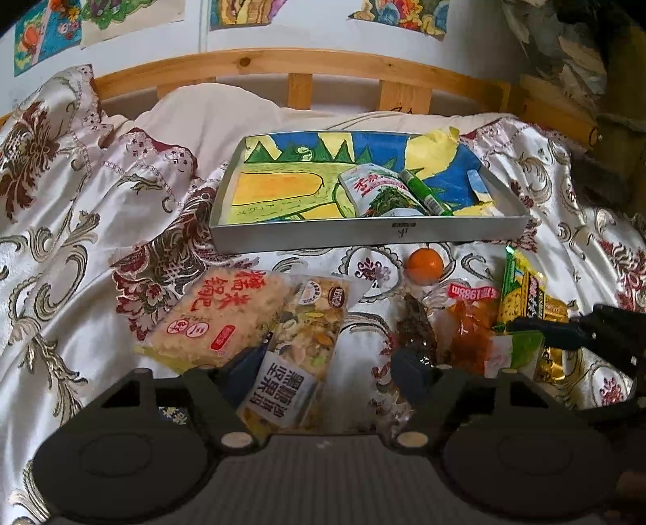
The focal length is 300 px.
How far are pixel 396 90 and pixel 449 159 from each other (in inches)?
8.87

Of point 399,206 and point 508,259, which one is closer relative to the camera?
point 508,259

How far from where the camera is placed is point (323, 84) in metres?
0.509

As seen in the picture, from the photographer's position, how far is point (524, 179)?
39.4cm

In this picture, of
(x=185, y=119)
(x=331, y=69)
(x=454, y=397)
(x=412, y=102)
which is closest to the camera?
(x=454, y=397)

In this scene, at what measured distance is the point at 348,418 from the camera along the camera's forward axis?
0.161 metres

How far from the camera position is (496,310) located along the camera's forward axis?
8.10 inches

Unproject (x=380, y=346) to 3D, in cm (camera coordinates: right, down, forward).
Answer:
(3.7, 4.3, 19.4)

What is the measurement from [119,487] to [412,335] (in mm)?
190

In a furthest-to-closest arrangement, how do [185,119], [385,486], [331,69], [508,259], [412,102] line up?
[412,102], [331,69], [185,119], [508,259], [385,486]

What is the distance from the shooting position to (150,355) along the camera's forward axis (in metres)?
0.166

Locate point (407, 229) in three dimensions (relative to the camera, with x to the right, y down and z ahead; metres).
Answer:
(0.080, -0.050, 0.283)

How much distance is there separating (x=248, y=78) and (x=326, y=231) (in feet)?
1.362

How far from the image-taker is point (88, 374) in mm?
140

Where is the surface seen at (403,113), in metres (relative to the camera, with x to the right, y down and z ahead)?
(0.159, -0.339, 0.523)

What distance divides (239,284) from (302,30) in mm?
572

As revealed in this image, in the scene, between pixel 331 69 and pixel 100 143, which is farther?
pixel 331 69

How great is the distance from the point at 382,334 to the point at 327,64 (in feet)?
1.727

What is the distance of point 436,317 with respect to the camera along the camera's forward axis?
0.713ft

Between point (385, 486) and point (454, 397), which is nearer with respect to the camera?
point (385, 486)

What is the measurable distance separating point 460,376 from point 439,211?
10.39 inches

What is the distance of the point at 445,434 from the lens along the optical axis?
0.198 ft

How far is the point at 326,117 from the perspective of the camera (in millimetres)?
496
